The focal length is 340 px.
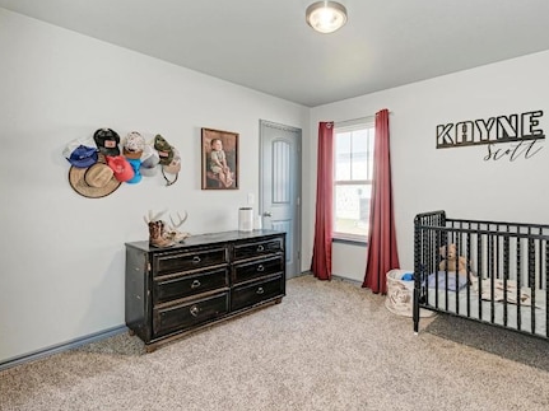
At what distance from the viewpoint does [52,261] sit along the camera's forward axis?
2633mm

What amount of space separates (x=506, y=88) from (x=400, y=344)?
2389 mm

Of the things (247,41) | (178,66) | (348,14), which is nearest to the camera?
(348,14)

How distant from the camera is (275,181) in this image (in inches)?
164

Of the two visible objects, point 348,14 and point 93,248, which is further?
point 93,248

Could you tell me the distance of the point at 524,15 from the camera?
202 cm

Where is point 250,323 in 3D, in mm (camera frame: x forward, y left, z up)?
(3028, 186, -1012)

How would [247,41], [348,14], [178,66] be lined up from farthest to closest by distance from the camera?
1. [178,66]
2. [247,41]
3. [348,14]

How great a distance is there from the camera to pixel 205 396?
6.72 ft

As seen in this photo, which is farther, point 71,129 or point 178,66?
point 178,66

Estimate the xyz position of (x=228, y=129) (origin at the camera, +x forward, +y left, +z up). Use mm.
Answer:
(3634, 464, 818)

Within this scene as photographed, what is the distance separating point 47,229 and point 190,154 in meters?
1.26

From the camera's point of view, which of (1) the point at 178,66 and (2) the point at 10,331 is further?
(1) the point at 178,66

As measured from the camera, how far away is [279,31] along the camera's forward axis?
243 cm

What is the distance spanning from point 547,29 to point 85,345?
4.10m

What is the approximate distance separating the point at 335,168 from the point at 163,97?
2.21 meters

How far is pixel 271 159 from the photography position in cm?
412

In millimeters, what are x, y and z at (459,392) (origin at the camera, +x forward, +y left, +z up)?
(1898, -1068, -1073)

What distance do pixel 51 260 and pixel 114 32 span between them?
5.62ft

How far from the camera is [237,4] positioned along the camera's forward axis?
211 cm

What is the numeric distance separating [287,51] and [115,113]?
148cm

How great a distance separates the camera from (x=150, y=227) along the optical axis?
276 centimetres

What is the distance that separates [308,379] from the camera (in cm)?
214
